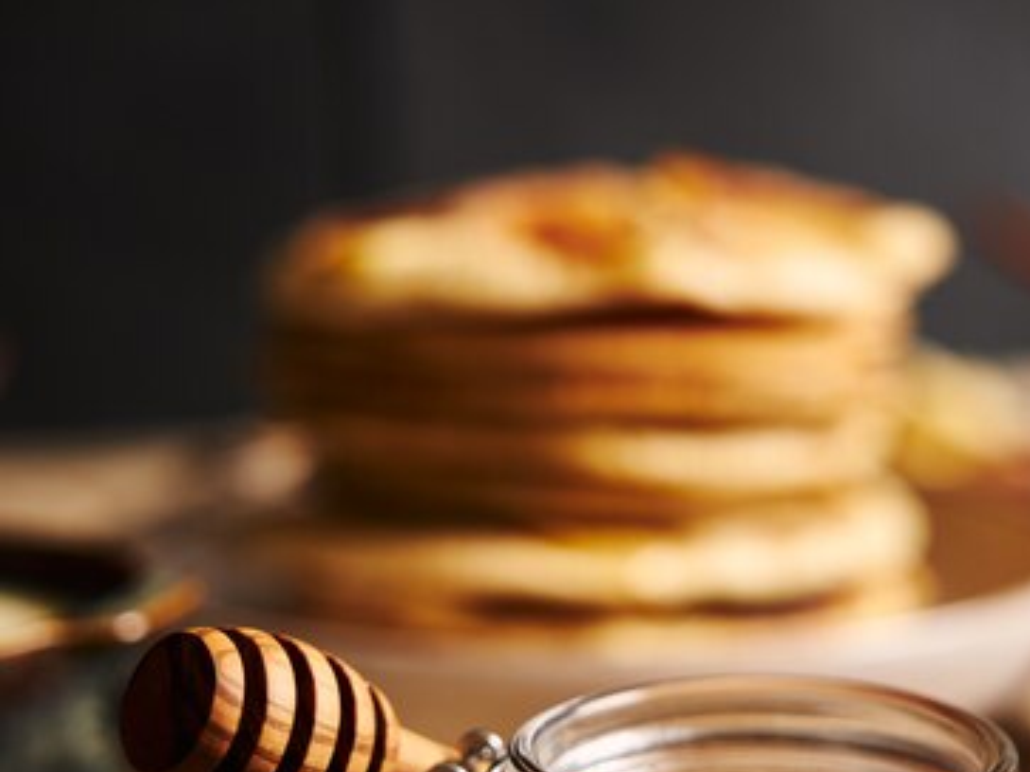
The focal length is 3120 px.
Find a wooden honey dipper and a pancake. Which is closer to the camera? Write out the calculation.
Wooden honey dipper: pixel (268, 730), depth ~ 45.5 cm
Pancake: pixel (602, 404), depth ~ 75.2 cm
Depths: 45.5 < 75.2
Closer to the camera: wooden honey dipper
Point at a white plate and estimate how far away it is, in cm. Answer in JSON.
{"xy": [912, 648], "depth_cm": 68.4}
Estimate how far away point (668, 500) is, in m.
0.756
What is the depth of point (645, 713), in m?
0.511
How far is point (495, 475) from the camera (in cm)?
76.3
